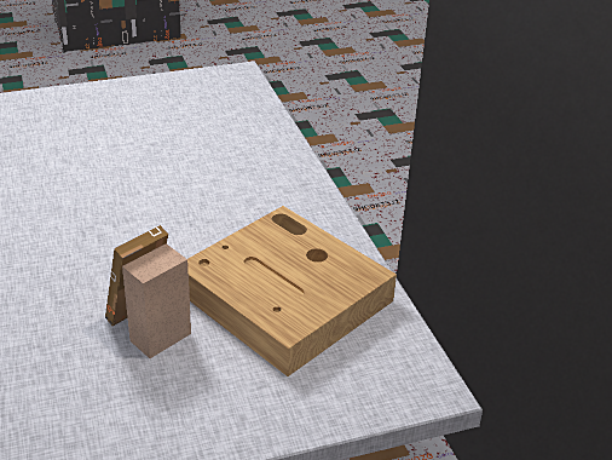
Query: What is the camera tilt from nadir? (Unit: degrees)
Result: 53 degrees
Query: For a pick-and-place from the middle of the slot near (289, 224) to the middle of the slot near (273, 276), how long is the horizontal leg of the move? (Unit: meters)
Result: 0.109 meters
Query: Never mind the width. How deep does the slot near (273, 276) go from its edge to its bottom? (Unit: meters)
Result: 0.005 meters
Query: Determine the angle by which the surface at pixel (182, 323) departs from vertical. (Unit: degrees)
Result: 0 degrees
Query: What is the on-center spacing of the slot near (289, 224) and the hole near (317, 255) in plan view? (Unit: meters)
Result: 0.073 meters
